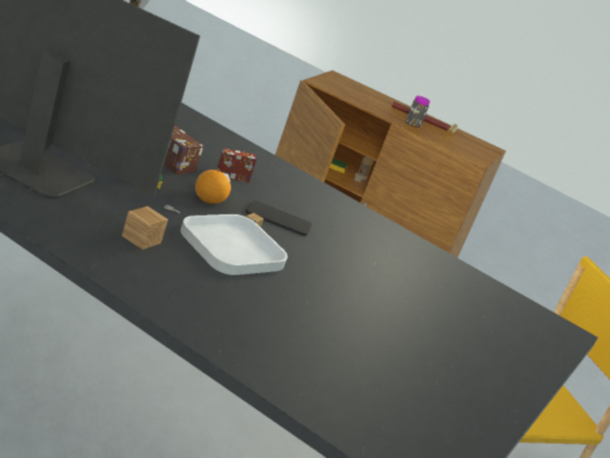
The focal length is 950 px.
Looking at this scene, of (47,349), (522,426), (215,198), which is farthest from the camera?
(47,349)

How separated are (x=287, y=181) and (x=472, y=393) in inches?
34.54

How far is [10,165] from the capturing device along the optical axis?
2.105m

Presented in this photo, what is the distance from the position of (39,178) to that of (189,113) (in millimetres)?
749

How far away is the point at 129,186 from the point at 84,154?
179mm

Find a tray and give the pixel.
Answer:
[233, 244]

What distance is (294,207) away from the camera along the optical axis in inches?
95.34

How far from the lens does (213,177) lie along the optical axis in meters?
2.243

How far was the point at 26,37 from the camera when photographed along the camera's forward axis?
2.043 m

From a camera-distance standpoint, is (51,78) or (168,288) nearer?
(168,288)

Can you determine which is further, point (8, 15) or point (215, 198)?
point (215, 198)

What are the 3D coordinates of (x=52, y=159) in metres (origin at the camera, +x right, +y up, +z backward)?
(-0.584, 0.160, -2.196)

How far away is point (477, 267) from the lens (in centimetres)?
484.6

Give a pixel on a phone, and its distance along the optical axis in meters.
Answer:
[279,218], 2.320 meters

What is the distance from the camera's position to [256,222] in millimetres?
2222

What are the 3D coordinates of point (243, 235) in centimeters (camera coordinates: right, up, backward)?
(-14.2, -1.4, -218.9)

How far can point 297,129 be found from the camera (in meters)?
3.778

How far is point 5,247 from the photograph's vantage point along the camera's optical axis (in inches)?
141.52

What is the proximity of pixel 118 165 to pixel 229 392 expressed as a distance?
140.1cm
